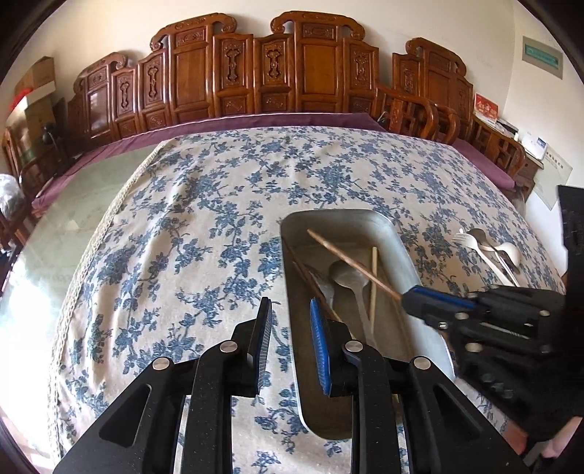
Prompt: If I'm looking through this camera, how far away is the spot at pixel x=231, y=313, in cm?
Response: 21.2 centimetres.

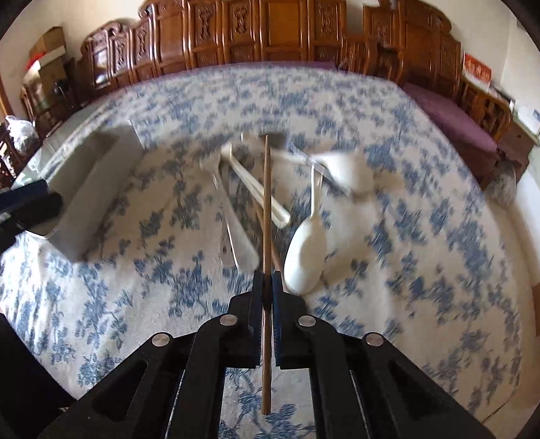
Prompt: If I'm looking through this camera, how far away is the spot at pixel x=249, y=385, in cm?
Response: 11.8 centimetres.

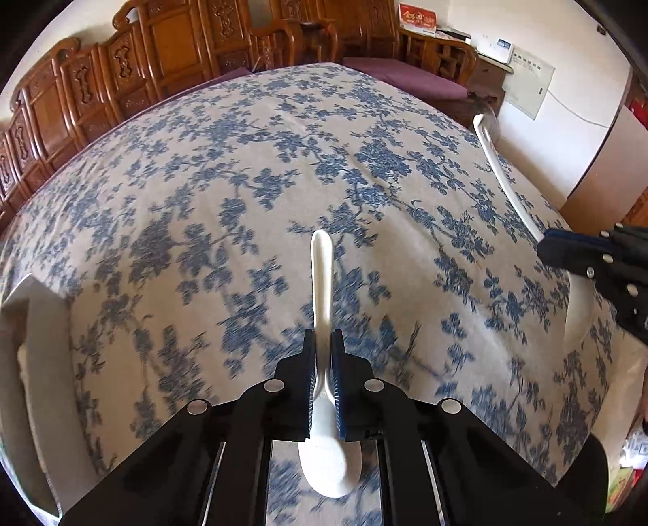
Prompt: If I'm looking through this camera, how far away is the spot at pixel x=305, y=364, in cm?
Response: 9.4 centimetres.

